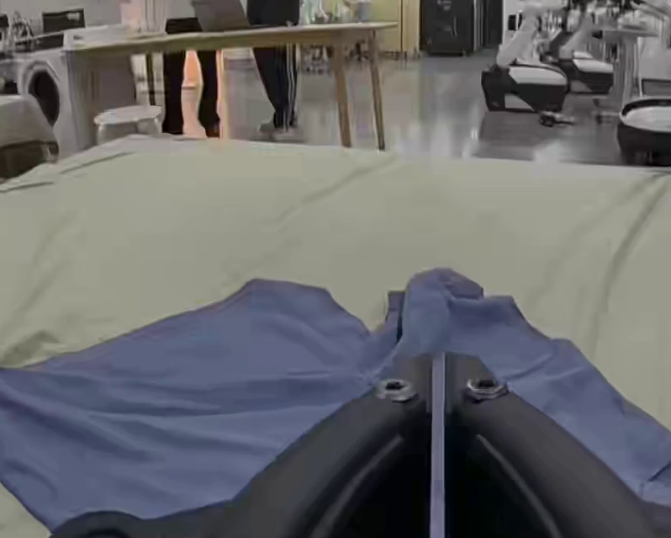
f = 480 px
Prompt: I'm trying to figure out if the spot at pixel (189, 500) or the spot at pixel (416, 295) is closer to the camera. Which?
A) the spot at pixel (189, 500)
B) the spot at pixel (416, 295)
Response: A

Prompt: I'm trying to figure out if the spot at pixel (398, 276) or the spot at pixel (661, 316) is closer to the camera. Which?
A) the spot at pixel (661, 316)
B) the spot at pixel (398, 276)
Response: A

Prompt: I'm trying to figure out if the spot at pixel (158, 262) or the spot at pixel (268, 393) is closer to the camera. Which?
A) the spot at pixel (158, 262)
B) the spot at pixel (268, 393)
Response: B

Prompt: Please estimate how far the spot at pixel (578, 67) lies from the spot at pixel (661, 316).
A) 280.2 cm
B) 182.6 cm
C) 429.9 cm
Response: C

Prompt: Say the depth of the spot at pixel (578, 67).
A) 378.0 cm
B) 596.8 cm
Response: A

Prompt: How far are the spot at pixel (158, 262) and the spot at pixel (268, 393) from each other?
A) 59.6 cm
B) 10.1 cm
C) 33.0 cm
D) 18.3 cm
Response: C

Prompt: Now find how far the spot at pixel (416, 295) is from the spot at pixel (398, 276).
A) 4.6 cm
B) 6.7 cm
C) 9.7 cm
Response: C

